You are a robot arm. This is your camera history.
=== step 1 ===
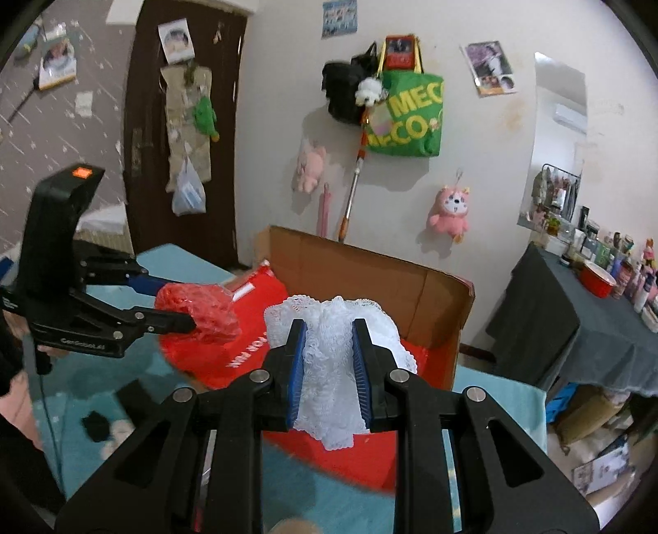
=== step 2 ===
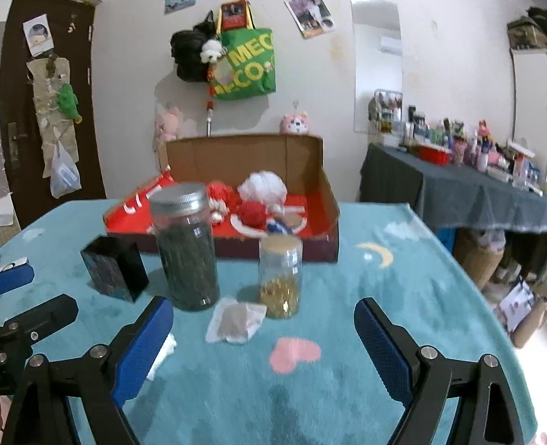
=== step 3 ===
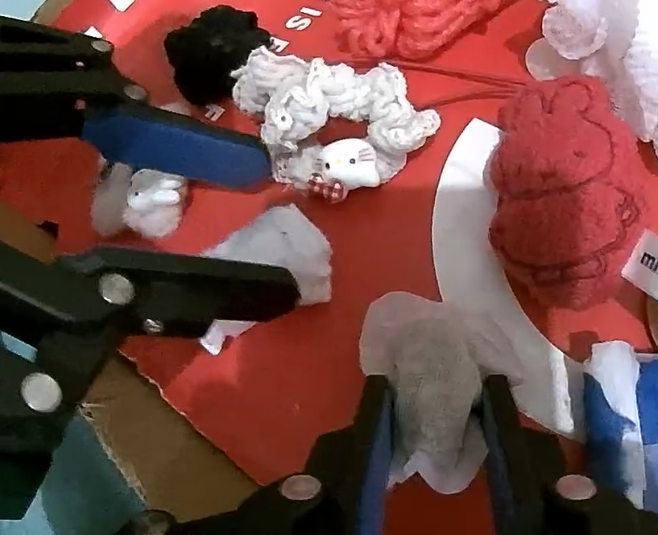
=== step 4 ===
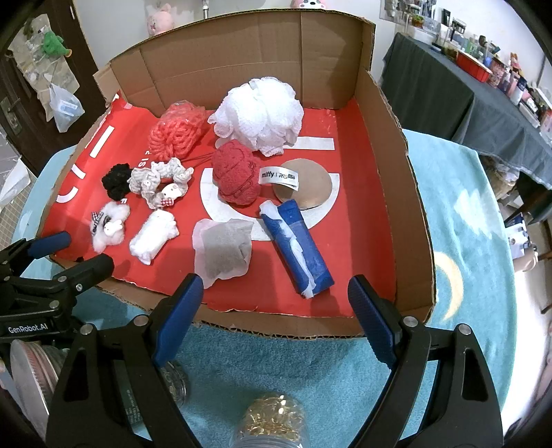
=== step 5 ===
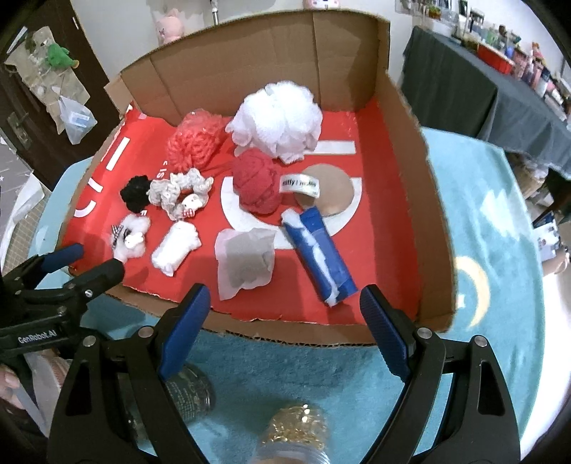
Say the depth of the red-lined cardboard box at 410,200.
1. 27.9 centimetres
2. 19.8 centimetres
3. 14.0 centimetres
3
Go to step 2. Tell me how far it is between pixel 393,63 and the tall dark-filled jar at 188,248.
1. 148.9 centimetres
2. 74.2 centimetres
1
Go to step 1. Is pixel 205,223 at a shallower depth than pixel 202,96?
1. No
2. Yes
1
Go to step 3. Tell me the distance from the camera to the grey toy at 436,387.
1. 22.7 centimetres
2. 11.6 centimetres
2
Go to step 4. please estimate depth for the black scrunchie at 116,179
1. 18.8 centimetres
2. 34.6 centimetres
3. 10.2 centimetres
1
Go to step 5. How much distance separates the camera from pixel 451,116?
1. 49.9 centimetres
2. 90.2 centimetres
1
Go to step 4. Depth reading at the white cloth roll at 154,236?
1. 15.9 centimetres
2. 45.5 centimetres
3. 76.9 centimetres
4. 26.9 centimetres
1
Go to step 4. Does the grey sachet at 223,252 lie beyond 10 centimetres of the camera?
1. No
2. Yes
2
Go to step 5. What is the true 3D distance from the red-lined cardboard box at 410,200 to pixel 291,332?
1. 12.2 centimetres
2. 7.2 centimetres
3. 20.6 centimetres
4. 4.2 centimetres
1
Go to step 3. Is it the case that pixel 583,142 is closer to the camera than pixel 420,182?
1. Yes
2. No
1
